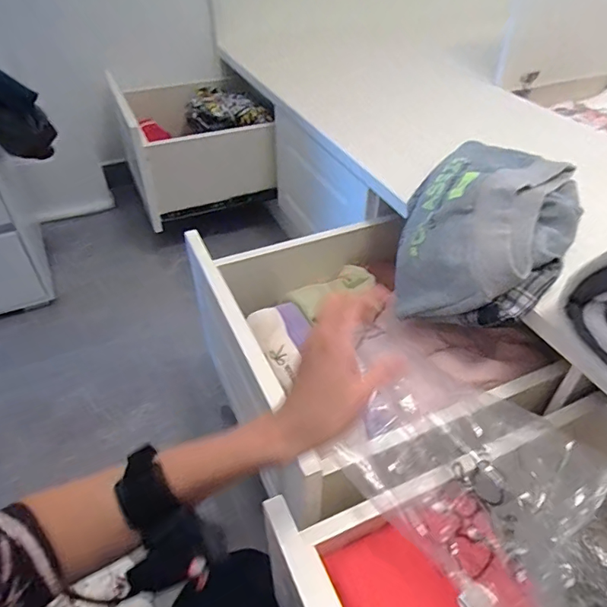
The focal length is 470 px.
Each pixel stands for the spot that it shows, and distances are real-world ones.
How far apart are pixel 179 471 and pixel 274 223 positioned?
123.8 cm

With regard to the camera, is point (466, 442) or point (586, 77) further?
point (586, 77)

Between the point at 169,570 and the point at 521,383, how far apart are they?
0.492m

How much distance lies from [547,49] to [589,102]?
19.5cm

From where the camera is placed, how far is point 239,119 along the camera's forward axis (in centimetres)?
128.2

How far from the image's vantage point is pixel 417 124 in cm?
177.9

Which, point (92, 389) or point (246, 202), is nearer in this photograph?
point (92, 389)

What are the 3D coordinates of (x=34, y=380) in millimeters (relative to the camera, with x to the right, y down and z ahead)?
(-613, 176, 1072)

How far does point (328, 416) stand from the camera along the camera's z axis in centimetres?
33.2

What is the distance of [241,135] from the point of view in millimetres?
1266

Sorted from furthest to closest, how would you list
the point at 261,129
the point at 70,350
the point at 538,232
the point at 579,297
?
the point at 261,129 > the point at 70,350 > the point at 538,232 > the point at 579,297

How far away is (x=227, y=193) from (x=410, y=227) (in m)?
0.728

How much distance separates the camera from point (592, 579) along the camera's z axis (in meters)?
0.476

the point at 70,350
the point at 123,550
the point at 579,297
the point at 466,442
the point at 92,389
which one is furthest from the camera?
the point at 70,350

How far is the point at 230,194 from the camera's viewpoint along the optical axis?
4.347ft

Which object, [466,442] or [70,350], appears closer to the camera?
[466,442]

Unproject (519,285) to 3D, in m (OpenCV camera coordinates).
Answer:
(0.281, -0.023, 0.611)

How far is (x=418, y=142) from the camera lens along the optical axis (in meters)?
1.796

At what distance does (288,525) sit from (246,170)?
3.427 feet

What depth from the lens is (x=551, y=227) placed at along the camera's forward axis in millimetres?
644

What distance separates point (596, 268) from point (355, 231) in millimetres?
487

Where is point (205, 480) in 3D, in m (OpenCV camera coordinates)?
(-0.070, 0.126, 0.336)

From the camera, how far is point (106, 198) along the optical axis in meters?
1.505
